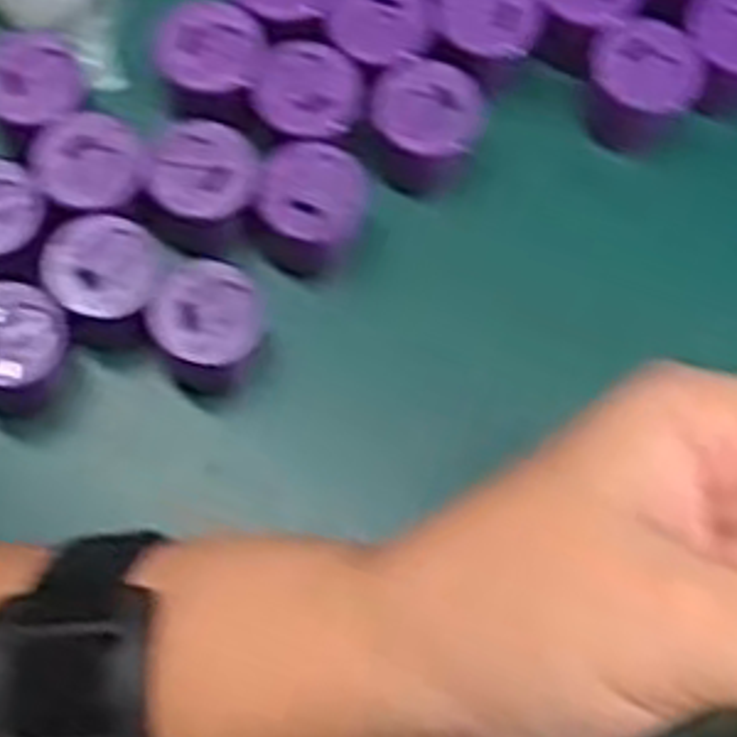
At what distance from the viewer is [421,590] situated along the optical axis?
0.285m

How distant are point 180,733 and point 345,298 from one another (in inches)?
6.57

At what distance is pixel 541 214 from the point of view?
43.8 cm

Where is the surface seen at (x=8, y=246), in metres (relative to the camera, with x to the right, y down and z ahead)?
(-0.094, -0.032, 0.382)

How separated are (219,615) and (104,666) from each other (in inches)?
0.96

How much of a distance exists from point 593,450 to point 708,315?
0.543 feet

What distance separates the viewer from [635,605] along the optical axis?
260mm

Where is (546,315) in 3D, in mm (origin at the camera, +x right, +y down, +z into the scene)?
(53, -16, 441)

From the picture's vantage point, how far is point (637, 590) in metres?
0.260

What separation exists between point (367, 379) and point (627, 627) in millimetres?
184

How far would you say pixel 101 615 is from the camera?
11.82 inches

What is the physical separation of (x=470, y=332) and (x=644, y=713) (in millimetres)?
186

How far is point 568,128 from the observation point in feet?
1.422

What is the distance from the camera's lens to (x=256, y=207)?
1.270ft

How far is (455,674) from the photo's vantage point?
0.276 metres

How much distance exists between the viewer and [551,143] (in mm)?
434

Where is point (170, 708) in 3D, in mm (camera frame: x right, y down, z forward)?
(-38, 65, 293)

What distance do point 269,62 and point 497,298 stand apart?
0.327 ft
